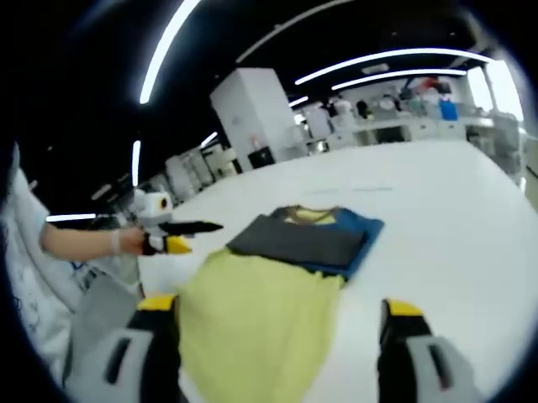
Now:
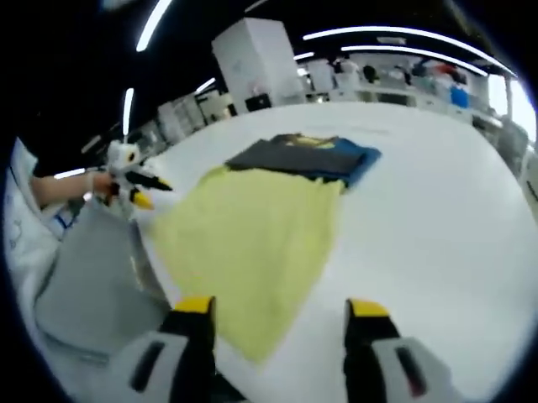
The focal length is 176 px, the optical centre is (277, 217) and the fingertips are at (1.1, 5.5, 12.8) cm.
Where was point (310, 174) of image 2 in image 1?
[309, 265]
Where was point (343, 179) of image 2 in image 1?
[342, 273]
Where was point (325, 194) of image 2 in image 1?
[324, 293]
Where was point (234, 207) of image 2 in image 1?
[236, 305]
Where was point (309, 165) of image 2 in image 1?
[308, 256]
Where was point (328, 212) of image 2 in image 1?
[326, 316]
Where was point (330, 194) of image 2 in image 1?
[330, 292]
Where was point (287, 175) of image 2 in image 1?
[287, 265]
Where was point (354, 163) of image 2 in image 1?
[353, 249]
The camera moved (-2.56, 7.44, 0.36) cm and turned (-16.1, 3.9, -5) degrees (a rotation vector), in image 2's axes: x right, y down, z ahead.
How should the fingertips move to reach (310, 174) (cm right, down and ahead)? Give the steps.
In image 1: (309, 265)
Lens distortion: too large to triangulate
Depth ~ 27.6 cm
Right of the camera ~ 5.4 cm
Down from the camera ~ -7.1 cm
Offset = (right, down, depth) - fingertips = (5.4, -7.1, 27.6) - (1.1, 5.5, 12.8) = (4.3, -12.6, 14.8) cm
Would the fingertips close on that exact spot? no
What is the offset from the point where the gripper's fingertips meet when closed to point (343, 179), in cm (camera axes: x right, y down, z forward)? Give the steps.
In image 1: (342, 273)
Lens distortion: too large to triangulate
Depth ~ 23.6 cm
Right of the camera ~ 9.4 cm
Down from the camera ~ -5.5 cm
Offset = (right, down, depth) - fingertips = (9.4, -5.5, 23.6) - (1.1, 5.5, 12.8) = (8.3, -11.0, 10.8) cm
Would the fingertips close on that exact spot? no
